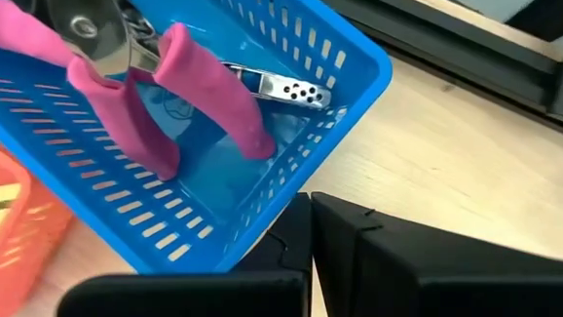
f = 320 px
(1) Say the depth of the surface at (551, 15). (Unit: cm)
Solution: 14.2 cm.
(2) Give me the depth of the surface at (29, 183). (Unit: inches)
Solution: 4.8 in.
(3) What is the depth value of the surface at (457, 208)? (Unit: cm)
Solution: 15.3 cm.
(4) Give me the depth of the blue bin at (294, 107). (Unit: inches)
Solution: 6.3 in.
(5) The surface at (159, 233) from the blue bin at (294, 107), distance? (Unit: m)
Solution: 0.085 m.
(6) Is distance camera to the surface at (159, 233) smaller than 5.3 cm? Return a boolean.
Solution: False
